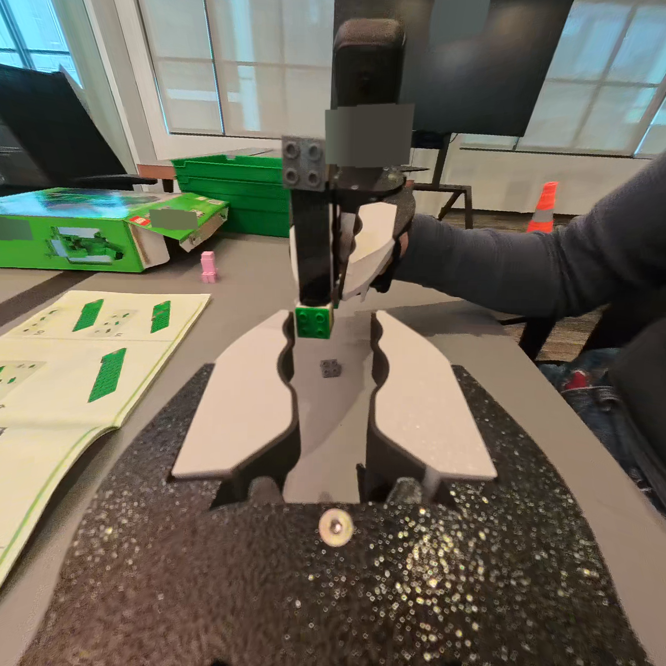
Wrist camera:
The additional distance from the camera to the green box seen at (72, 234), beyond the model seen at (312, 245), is 259 millimetres.
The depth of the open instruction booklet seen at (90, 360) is 258 millimetres.
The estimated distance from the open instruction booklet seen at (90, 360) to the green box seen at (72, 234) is 240 millimetres.
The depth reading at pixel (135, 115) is 3207 millimetres.
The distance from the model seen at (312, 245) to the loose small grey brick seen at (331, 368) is 158 millimetres.
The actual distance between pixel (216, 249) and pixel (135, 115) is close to 4118 millimetres.
